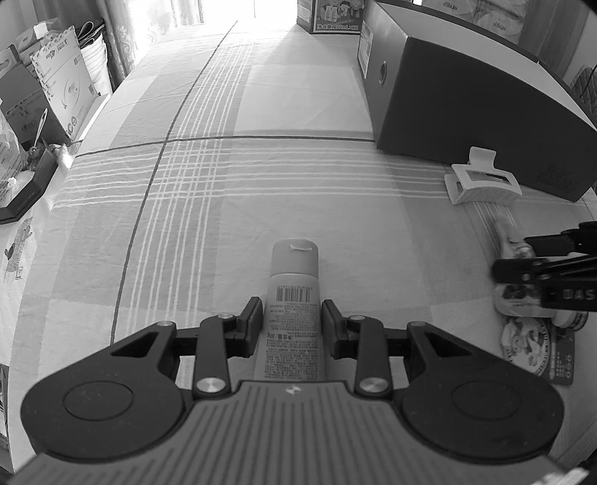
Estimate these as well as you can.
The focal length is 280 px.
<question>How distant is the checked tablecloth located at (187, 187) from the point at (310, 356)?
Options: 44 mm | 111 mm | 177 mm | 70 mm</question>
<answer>177 mm</answer>
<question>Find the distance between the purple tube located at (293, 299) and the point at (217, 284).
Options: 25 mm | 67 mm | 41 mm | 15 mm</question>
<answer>67 mm</answer>
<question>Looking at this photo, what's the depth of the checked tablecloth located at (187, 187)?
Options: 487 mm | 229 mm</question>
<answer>229 mm</answer>
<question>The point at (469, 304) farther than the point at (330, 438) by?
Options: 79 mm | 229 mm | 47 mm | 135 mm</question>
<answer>135 mm</answer>
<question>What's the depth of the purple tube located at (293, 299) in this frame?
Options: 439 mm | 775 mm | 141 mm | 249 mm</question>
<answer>141 mm</answer>
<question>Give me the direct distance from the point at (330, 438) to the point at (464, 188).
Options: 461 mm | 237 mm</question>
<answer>237 mm</answer>
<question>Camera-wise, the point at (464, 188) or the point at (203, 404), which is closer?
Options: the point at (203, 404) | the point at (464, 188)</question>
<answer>the point at (203, 404)</answer>
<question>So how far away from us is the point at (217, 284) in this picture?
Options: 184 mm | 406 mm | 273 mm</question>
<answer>184 mm</answer>
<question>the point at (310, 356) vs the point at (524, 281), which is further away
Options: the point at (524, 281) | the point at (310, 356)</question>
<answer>the point at (524, 281)</answer>
